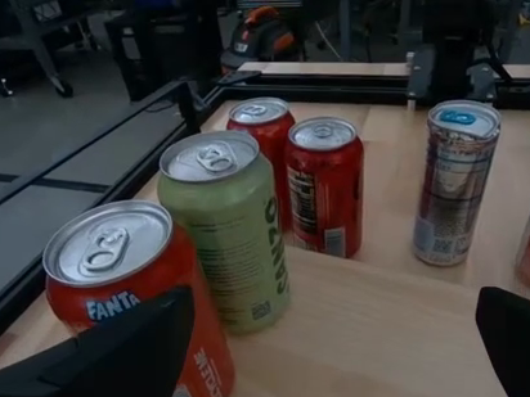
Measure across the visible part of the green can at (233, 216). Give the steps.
Real size ≈ 13.2 cm
Edge pixels: (191, 137), (283, 312)
Size in pixels = √((283 - 191)² + (312 - 137)²) = 198 px
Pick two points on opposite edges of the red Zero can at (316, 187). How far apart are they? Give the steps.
Real size ≈ 6.0 cm
Edge pixels: (290, 187), (362, 187)
Size in pixels = 362 - 290 = 72 px
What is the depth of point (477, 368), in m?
0.26
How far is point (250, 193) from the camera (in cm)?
22.2
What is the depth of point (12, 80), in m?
3.22
